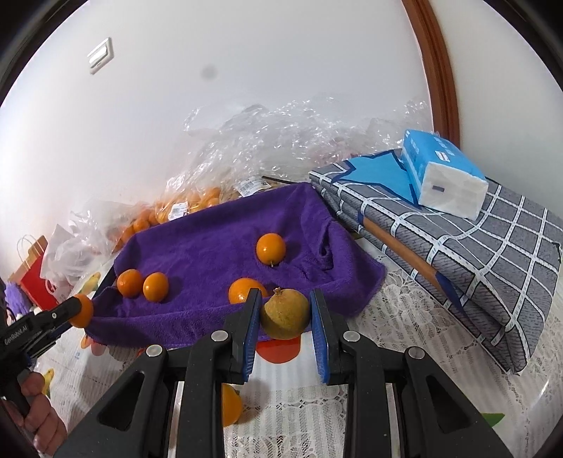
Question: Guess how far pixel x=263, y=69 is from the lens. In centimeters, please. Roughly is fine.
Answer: 35 cm

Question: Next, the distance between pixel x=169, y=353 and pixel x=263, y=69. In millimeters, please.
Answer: 494 mm

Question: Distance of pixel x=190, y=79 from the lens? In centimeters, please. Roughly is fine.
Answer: 35 cm

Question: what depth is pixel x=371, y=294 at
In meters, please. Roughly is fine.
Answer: 0.17 m

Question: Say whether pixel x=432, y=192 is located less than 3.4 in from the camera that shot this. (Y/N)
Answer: N

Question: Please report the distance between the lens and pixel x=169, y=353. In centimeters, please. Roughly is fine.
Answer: 7 cm

